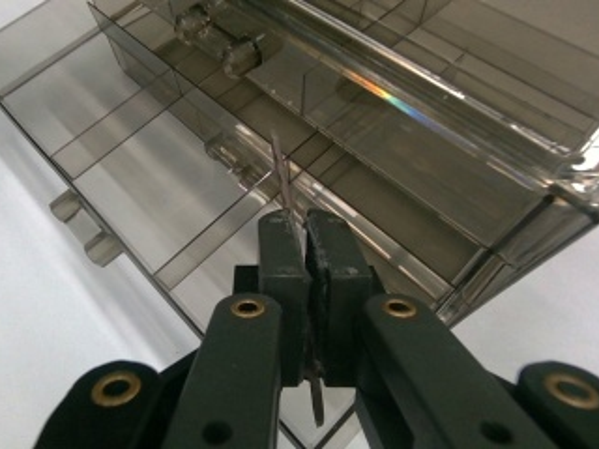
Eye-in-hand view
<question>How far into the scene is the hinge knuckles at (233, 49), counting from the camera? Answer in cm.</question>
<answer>Maybe 12.7 cm.</answer>
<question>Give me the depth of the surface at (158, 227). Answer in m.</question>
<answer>0.196 m, roughly.</answer>
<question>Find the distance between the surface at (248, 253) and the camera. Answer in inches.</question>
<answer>About 7.5 in.</answer>
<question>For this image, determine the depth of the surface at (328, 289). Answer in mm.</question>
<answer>I'd say 77 mm.</answer>
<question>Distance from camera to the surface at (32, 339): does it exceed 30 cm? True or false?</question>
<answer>False</answer>
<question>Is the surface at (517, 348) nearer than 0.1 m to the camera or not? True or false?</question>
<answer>False</answer>
